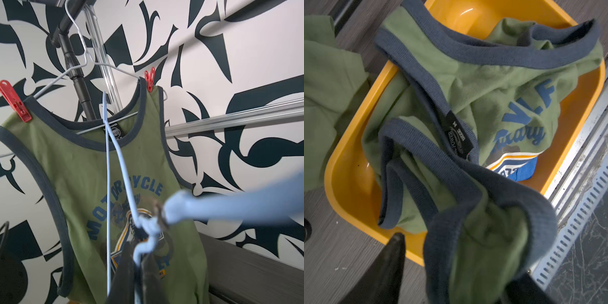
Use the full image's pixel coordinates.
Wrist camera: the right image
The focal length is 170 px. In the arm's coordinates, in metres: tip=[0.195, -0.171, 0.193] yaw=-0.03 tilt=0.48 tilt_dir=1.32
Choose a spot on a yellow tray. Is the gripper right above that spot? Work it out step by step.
Yellow tray: at (352, 189)
Where the gripper would land: (430, 178)
Offset right in the image ≈ -0.104 m
Offset up in the image ≈ -0.003 m
Image right, in the arm's axes = (cos(yaw), sin(yaw)) = (cos(-0.03), sin(-0.03)) = (1.000, -0.030)
Image up, in the arm's axes = (-sin(yaw), cos(yaw)) = (0.030, 1.000)
Move = offset right × image right + offset up × image up = -0.104 × (1.000, -0.030) + (-0.003) × (0.030, 1.000) = (-0.104, 0.000) m
Goal = tip + move = (0.195, -0.171) + (-0.104, 0.000) = (0.091, -0.171) m
Length of the move = √((-0.104)² + 0.000²) = 0.104 m
Lined up (within 0.02 m)? 0.104 ≥ 0.02, so no
